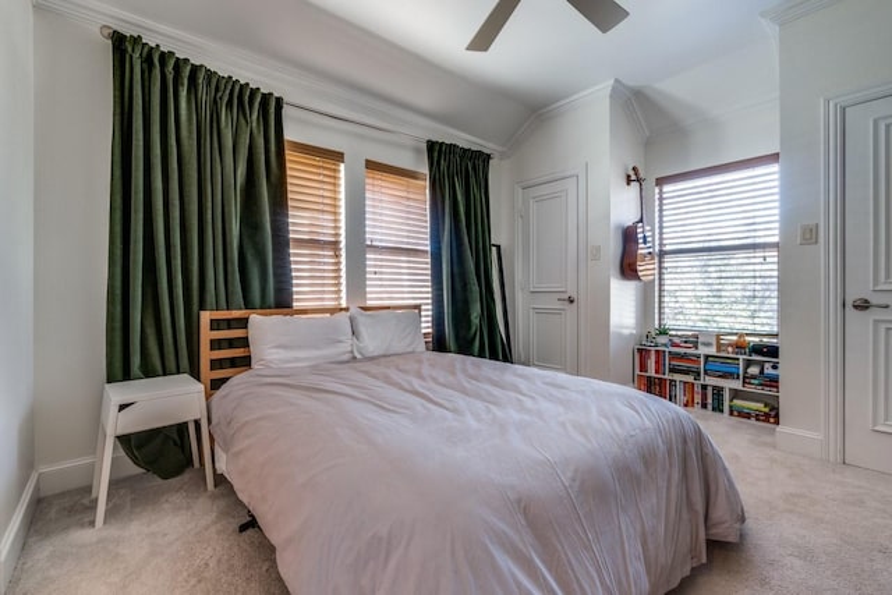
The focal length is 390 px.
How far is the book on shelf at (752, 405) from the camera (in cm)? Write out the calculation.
Endpoints: (730, 401), (775, 407)
Physical span ≈ 34.5 cm
Apparent span = √((775 − 730)² + (407 − 401)²) = 45 px
Distance = focal length × physical span ÷ apparent span = 390 × 34.5 ÷ 45 = 299.0 cm
